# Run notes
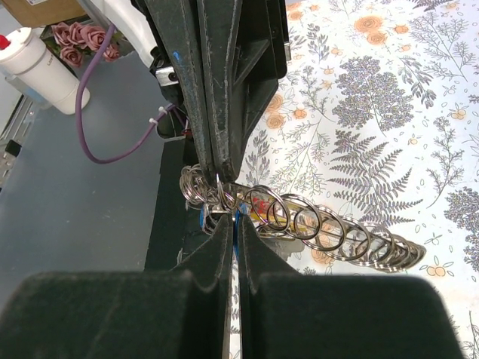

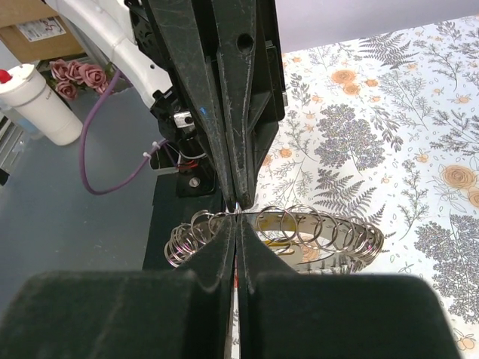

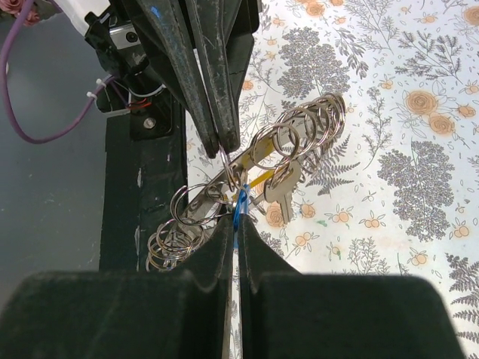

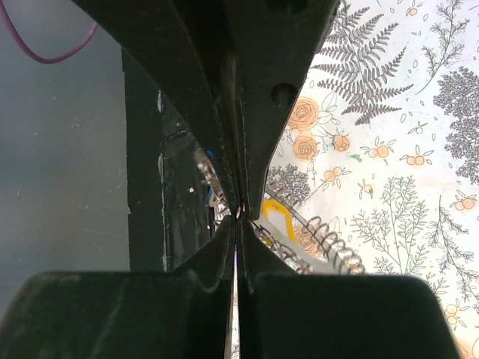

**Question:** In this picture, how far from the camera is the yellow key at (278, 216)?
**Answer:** 341 millimetres

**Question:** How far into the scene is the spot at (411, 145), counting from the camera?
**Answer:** 310 millimetres

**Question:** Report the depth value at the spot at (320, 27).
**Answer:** 65 millimetres

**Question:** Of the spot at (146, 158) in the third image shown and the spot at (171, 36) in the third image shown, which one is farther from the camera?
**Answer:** the spot at (146, 158) in the third image shown

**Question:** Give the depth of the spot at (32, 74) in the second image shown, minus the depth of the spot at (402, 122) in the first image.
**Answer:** 161 millimetres

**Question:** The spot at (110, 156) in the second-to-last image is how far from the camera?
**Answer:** 455 millimetres

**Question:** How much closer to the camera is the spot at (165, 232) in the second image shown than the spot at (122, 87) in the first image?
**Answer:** 171 millimetres

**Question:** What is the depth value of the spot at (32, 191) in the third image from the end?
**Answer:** 605 millimetres

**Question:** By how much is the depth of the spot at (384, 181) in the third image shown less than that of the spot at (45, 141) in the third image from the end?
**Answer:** 326 millimetres

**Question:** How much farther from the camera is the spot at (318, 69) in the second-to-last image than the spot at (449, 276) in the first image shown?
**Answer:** 157 millimetres

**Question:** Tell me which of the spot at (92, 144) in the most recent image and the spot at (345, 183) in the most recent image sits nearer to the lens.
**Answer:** the spot at (345, 183) in the most recent image

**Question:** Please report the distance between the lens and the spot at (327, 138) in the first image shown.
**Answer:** 420 millimetres

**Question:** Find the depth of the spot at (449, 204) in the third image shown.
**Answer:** 348 millimetres

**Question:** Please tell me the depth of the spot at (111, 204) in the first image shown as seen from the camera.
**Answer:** 487 millimetres

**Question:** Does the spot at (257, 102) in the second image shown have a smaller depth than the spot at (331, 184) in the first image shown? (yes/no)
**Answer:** yes

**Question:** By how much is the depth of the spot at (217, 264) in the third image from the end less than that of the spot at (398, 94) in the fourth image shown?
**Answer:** 234 millimetres

